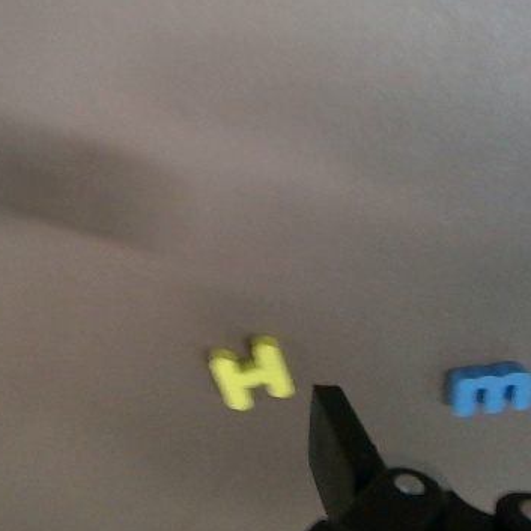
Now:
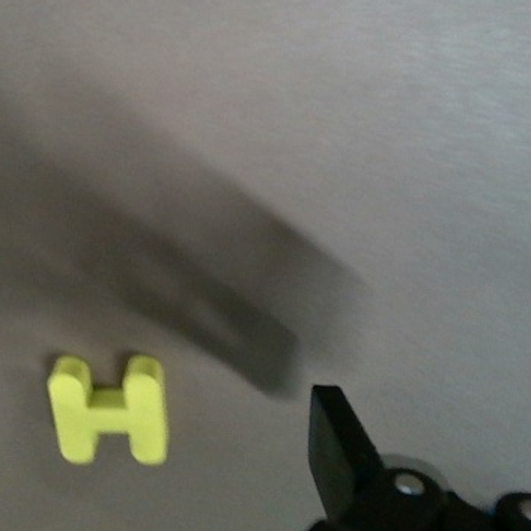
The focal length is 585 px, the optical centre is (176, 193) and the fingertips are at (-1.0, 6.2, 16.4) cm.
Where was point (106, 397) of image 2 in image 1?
[247, 365]
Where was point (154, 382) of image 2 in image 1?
[275, 349]
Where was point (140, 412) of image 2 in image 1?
[270, 369]
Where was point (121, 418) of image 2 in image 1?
[259, 375]
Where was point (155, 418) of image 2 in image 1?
[280, 370]
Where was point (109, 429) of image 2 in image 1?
[251, 384]
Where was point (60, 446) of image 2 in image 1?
[226, 401]
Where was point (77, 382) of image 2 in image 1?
[227, 361]
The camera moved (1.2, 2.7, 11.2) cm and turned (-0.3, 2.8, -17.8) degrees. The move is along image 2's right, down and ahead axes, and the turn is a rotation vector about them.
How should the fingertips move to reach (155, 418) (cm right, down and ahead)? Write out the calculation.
In image 1: (280, 370)
Lens distortion: small, but there's too little parallax to triangulate reliably
Depth ≈ 15.6 cm
Right of the camera = (x − centre x) × depth ÷ focal length = (155 − 176) × 15.6 ÷ 585 = -0.6 cm
Down from the camera = (y − centre y) × depth ÷ focal length = (418 − 193) × 15.6 ÷ 585 = 6.0 cm
From the fingertips = (right, down, depth) − fingertips = (-0.6, 6.0, 15.6) − (-1.0, 6.2, 16.4) = (0.4, -0.2, -0.8) cm
Would the fingertips close on that exact spot? yes
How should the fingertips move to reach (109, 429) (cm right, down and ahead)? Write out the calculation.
In image 1: (251, 384)
Lens distortion: small
Without the rotation = (251, 384) rotated by (0.3, -2.8, 17.8) degrees = (161, 390)
Disparity in x = 161 − 109 = 52 px
Pixels from centre = 161 − 176 = -15 px
Depth = (focal length × move right − pixels from centre × move ahead) ÷ disparity = (585 × 1.2 − (-15) × 11.2) ÷ 52 = (702 − (-168)) ÷ 52 = 870 ÷ 52 = 16.7 cm
Right of the camera = (x − centre x) × depth ÷ focal length = (109 − 176) × 16.7 ÷ 585 = -1.9 cm
Down from the camera = (y − centre y) × depth ÷ focal length = (429 − 193) × 16.7 ÷ 585 = 6.7 cm
From the fingertips = (right, down, depth) − fingertips = (-1.9, 6.7, 16.7) − (-1.0, 6.2, 16.4) = (-0.9, 0.5, 0.3) cm
Would the fingertips close on that exact spot? yes
